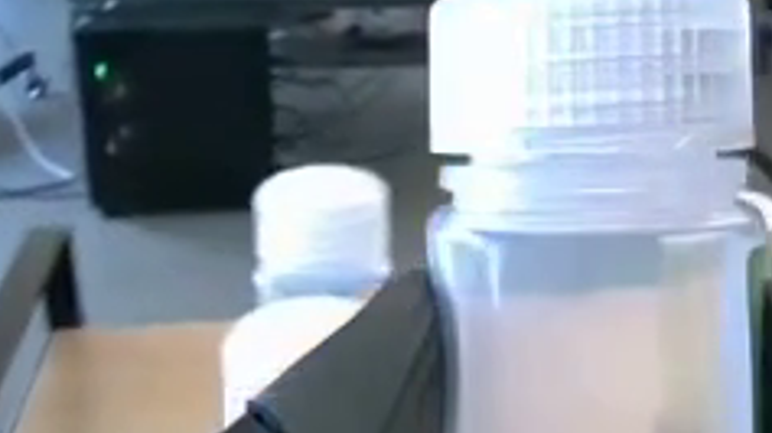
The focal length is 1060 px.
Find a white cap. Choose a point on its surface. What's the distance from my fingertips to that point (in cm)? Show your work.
Where the fingertips would meet: at (615, 333), depth ≈ 11.0 cm
White cap: at (587, 63), depth ≈ 9.7 cm
Ahead = object depth − fingertip depth = 9.7 − 11.0 = -1.3 cm
Right of the fingertips ≈ -0.4 cm
Down from the fingertips ≈ -2.7 cm
Distance = √(ahead² + right² + down²) = √((-1.3)² + (-0.4)² + (-2.7)²) = 3.0 cm
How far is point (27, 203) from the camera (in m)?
2.740
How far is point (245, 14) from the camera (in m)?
2.805
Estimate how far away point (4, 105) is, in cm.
335.4
